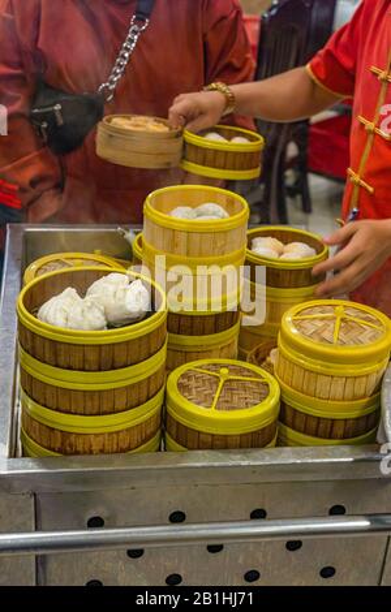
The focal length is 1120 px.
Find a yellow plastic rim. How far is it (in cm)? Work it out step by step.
Pixel: (91, 335)
Opposite edges: (18, 317), (166, 315)
Span in pixels = √((166 - 18)² + (317 - 315)²) = 148 px
Physical span ≈ 18.0 cm
Distance from the camera = focal length · physical span / span in pixels = 1120 · 18.0 / 148 = 136.2 cm
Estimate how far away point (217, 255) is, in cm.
154.4
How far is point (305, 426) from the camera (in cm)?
151.5
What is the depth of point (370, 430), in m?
1.530
